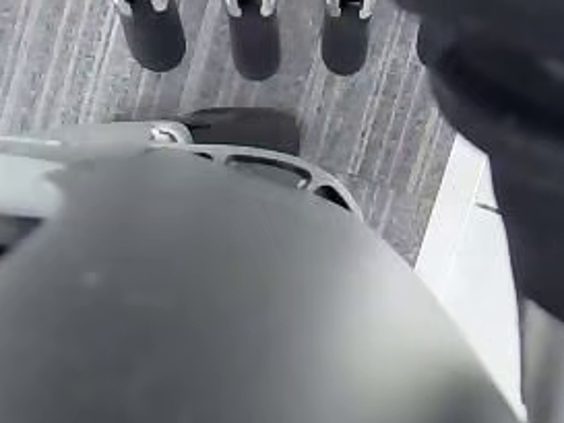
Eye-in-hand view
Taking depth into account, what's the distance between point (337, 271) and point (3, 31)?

60.5 cm.

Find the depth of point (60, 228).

11.2 cm.

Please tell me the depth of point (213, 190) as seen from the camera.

10.8 cm.

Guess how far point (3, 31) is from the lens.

61.1 cm.

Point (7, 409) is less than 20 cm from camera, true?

Yes.

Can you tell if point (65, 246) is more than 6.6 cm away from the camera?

Yes.

